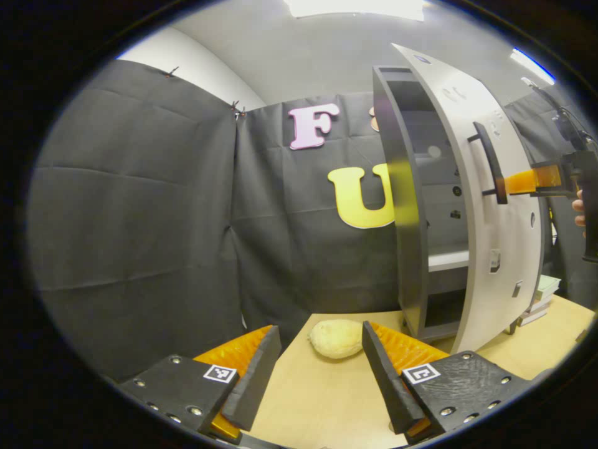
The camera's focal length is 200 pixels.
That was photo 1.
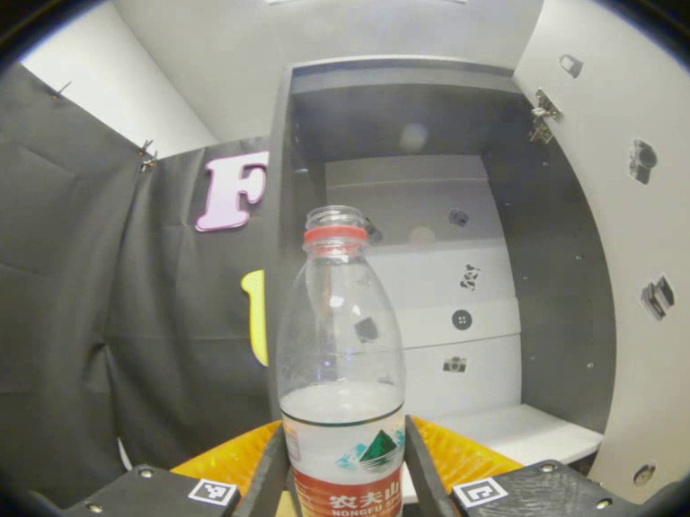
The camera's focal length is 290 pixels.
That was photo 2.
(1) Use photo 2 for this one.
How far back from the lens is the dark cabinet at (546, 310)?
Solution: ~39.5 centimeters
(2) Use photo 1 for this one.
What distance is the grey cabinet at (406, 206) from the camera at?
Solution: ~46.6 centimeters
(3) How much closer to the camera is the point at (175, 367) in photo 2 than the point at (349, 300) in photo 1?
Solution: 19.1 centimeters
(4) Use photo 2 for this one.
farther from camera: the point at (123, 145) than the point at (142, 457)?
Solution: yes
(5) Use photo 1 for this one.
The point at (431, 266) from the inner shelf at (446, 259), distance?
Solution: ~7.2 centimeters
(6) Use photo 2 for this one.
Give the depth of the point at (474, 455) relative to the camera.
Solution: ~7.6 centimeters
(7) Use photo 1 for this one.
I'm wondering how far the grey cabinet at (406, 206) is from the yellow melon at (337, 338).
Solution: ~47.7 centimeters
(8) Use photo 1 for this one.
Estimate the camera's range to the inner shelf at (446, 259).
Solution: ~38.9 centimeters
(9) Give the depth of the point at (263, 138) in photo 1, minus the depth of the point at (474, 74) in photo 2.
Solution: 65.9 centimeters
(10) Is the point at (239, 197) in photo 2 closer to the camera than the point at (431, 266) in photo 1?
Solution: no
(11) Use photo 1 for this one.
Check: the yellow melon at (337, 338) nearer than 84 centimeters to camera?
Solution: yes
